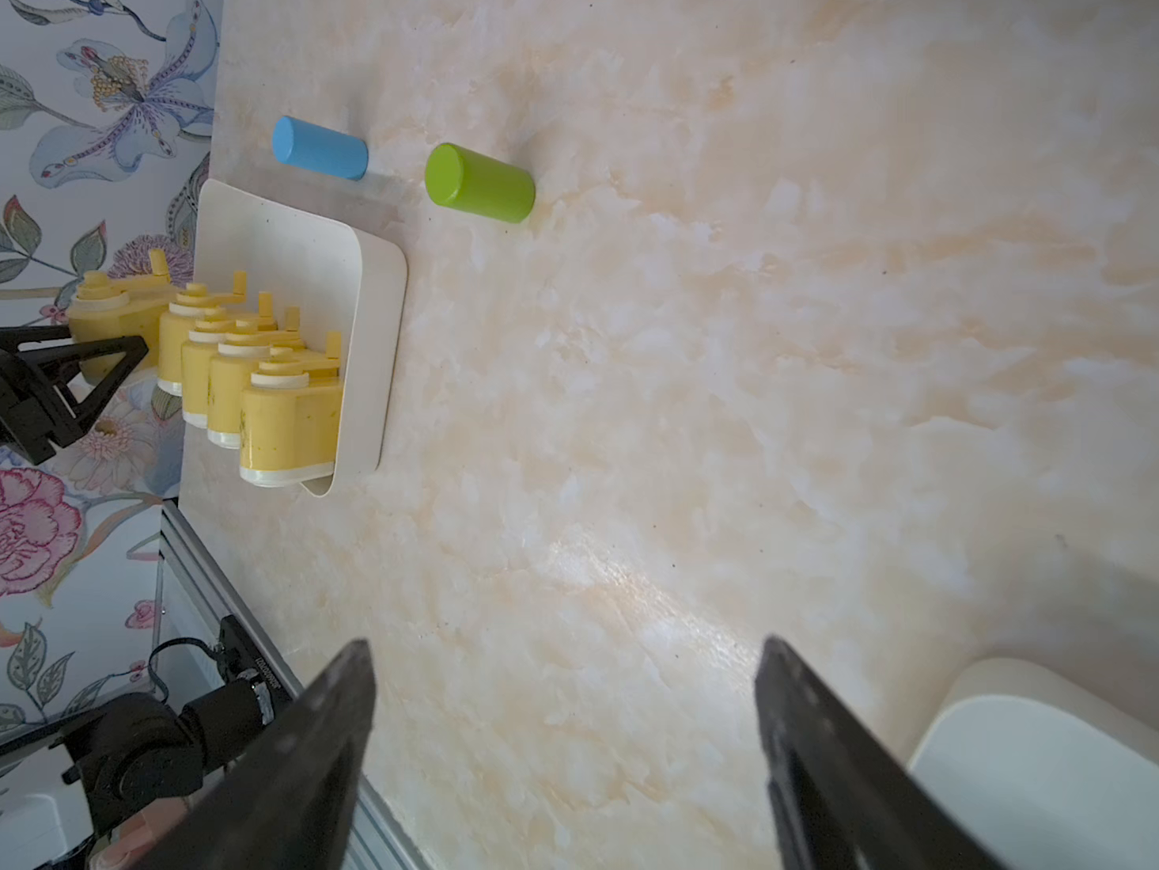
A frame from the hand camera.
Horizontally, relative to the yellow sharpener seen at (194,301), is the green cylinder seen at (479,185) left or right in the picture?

right

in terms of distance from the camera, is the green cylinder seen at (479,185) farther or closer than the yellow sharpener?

closer

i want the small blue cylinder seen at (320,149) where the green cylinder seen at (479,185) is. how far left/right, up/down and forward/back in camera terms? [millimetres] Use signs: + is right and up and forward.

[126, -56, -98]

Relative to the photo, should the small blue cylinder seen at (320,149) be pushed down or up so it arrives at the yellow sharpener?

down

